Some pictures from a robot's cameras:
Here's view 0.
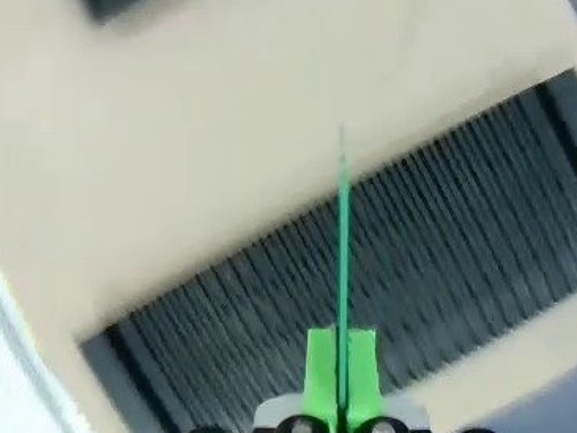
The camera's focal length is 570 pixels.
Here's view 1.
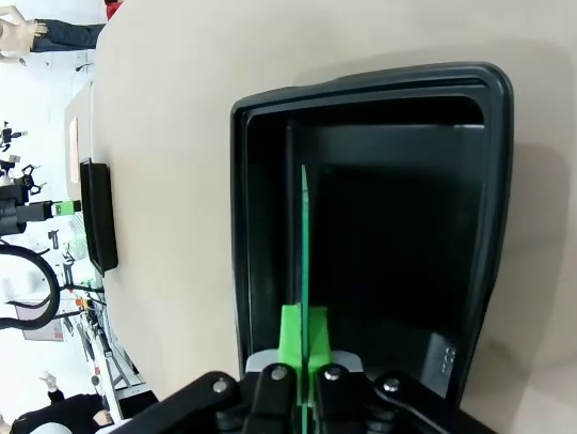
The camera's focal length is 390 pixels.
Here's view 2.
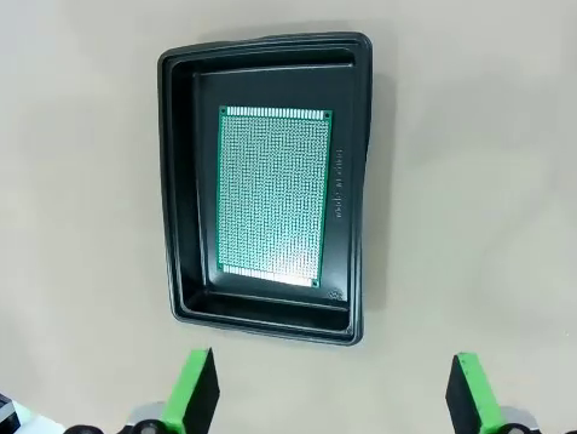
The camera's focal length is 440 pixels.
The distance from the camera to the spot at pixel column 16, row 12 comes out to 34.8 cm.
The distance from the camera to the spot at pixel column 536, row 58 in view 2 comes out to 22.2 cm.
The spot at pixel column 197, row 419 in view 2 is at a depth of 11.0 cm.
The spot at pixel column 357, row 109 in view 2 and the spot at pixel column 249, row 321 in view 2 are 15.7 cm apart.
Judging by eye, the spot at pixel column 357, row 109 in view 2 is 23.8 cm from the camera.
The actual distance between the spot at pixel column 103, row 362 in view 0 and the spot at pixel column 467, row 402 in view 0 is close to 32.7 cm.
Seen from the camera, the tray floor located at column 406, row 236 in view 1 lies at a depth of 15.1 cm.
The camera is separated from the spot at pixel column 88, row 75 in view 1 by 274.6 cm.
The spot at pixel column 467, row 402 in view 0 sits 48.0 cm from the camera.
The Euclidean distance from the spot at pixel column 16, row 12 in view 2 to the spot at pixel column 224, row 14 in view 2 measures 25.4 cm.
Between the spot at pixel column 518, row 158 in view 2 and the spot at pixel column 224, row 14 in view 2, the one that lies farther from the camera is the spot at pixel column 224, row 14 in view 2.
